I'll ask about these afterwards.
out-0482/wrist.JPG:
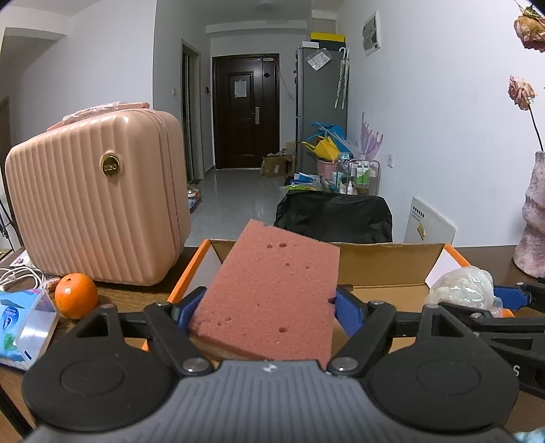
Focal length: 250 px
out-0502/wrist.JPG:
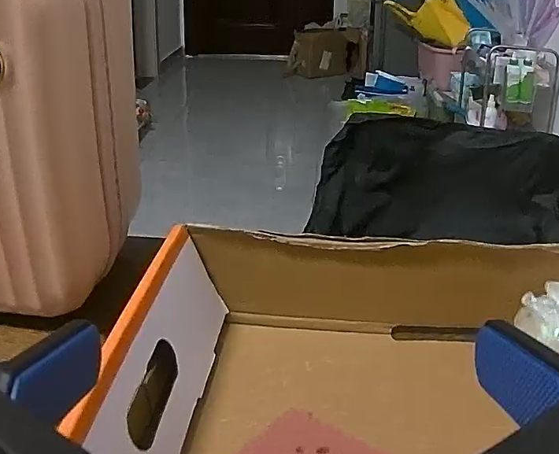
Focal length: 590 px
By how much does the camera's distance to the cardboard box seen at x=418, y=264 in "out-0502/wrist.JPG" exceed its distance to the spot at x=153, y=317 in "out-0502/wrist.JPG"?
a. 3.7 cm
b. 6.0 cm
b.

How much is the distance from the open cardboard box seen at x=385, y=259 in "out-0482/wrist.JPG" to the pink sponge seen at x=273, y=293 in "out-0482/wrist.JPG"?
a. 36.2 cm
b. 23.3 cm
b.

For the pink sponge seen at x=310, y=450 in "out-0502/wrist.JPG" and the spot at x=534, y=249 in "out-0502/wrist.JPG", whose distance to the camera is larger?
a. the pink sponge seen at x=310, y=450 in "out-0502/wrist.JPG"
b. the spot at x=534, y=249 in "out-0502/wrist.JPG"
b.

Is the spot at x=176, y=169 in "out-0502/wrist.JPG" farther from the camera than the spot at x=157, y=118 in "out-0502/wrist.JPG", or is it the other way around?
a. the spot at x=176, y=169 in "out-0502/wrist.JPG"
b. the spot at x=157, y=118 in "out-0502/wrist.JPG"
b.

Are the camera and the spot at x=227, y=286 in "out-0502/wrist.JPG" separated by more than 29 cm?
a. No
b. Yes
b.

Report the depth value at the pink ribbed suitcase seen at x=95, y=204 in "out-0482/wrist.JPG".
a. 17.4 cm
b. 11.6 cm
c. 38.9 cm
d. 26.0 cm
d.

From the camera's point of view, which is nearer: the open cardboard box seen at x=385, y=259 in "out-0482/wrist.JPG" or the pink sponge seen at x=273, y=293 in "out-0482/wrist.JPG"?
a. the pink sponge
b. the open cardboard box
a.

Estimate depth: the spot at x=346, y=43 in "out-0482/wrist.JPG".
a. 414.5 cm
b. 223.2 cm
b.

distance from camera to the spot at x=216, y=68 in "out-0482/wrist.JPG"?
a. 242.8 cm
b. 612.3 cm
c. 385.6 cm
c.

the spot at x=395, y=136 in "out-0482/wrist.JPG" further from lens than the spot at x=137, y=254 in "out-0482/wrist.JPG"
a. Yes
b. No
a.

